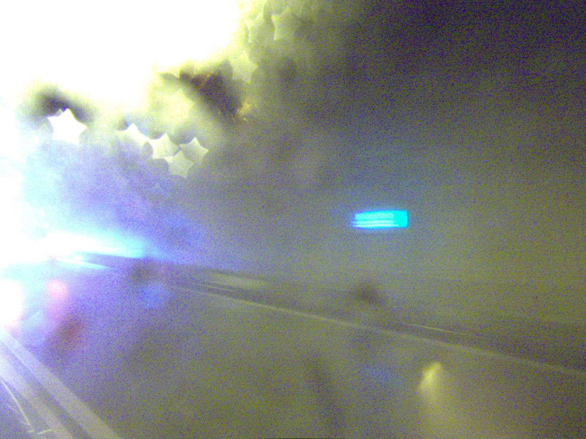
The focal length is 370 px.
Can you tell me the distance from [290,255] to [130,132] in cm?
830

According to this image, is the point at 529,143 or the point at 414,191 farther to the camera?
the point at 414,191

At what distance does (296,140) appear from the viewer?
8.11m

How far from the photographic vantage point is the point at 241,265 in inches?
376

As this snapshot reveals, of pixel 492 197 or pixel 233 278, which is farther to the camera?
pixel 233 278

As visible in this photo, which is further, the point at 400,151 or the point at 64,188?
the point at 64,188

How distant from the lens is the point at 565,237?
484cm

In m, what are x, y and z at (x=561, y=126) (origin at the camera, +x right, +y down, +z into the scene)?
(3.67, -1.23, 4.87)

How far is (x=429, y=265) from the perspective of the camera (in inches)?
239

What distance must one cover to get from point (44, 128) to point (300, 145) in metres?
11.3

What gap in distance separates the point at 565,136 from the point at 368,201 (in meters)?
3.22

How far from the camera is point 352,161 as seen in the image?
23.7ft

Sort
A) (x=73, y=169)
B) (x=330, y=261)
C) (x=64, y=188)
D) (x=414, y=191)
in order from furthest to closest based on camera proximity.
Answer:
(x=64, y=188) > (x=73, y=169) > (x=330, y=261) > (x=414, y=191)

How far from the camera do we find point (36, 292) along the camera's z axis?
8.50 meters

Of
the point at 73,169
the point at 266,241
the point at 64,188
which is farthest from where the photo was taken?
the point at 64,188

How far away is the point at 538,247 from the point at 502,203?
789mm

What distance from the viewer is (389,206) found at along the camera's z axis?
6716 mm

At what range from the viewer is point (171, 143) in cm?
1164

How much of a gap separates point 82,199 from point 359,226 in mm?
16619

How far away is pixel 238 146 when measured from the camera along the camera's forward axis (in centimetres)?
951

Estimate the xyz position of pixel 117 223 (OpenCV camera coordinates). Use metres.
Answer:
(-7.42, 0.18, 15.75)

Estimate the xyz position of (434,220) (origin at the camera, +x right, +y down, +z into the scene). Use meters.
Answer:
(2.40, 0.02, 6.13)

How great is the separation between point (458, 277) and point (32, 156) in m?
20.5
